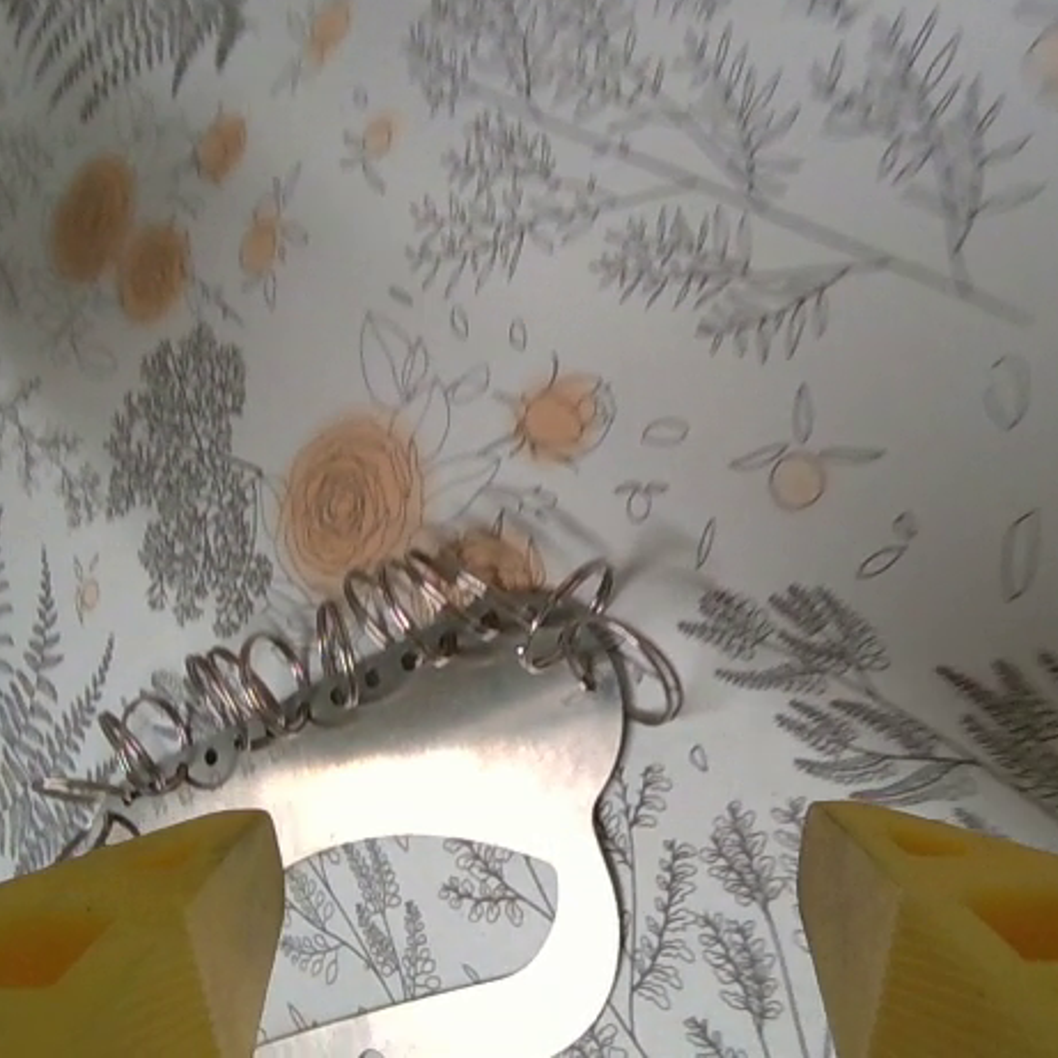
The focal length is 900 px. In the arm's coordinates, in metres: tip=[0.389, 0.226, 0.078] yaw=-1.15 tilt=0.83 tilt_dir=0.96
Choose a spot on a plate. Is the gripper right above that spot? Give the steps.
Plate: at (455, 760)
Spot straight below the gripper: (724, 802)
Error right in the picture ≈ -0.053 m
Error up in the picture ≈ 0.006 m
Picture right, in the arm's axes = (cos(yaw), sin(yaw)) = (cos(-1.15), sin(-1.15)) = (0.408, -0.913)
Picture up, in the arm's axes = (-sin(yaw), cos(yaw)) = (0.913, 0.408)
Move = error right × picture right + error up × picture up = -0.053 × (0.408, -0.913) + 0.006 × (0.913, 0.408) = (-0.016, 0.051) m
New position = tip + move = (0.389, 0.226) + (-0.016, 0.051) = (0.373, 0.277) m
Distance to move = √((-0.016)² + 0.051²) = 0.053 m
Lined up (within 0.02 m)? 0.053 ≥ 0.02, so no
